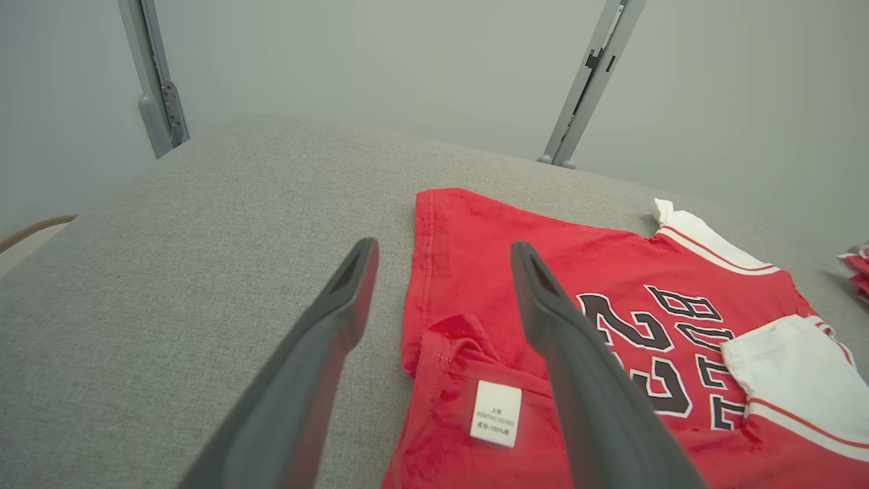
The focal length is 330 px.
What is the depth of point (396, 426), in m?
0.20
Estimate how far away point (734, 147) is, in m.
0.83
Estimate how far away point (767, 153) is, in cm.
83.4
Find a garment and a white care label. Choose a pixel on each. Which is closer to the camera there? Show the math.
Garment: pixel (677, 296), depth ≈ 30.2 cm
White care label: pixel (499, 398), depth ≈ 19.3 cm
Depths: 19.3 < 30.2
Closer: white care label
